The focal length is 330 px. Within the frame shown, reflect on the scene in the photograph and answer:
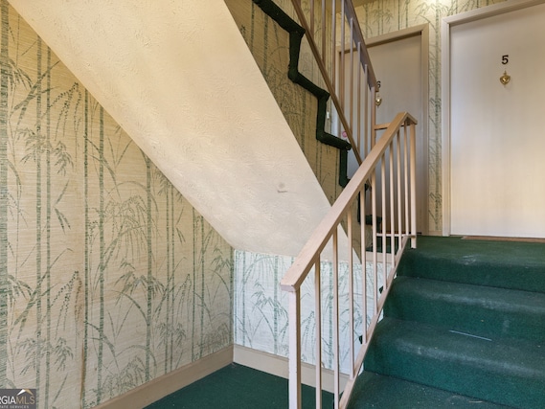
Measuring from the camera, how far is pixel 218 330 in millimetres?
2467

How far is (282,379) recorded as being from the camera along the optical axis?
2288 mm

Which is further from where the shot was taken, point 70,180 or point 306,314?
point 306,314

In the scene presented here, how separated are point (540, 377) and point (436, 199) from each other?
1819 mm

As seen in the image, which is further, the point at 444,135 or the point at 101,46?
the point at 444,135

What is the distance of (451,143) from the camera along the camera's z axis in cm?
274

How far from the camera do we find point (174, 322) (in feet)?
7.02

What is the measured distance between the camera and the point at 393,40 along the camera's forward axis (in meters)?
2.99

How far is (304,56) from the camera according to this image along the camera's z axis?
73.1 inches

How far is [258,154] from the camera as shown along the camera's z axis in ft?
5.13

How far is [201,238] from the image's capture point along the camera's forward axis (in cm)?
230

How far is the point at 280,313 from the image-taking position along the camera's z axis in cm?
241

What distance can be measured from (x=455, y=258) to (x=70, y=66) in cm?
215

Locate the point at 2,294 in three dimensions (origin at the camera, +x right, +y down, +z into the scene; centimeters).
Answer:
(-113, 38, 142)

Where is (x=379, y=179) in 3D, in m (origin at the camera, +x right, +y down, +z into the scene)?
(1.00, -0.23, 3.08)

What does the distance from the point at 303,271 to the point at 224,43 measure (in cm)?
87

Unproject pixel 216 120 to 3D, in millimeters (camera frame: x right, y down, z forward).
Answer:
(-246, -376, 1492)

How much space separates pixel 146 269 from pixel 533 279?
201cm

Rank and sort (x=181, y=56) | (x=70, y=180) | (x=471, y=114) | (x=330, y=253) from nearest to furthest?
(x=181, y=56) → (x=70, y=180) → (x=330, y=253) → (x=471, y=114)

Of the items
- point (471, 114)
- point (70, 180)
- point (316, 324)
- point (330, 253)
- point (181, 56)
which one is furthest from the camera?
point (471, 114)

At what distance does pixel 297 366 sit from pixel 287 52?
122 centimetres

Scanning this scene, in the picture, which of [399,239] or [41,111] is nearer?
[41,111]

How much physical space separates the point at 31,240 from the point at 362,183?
4.79ft
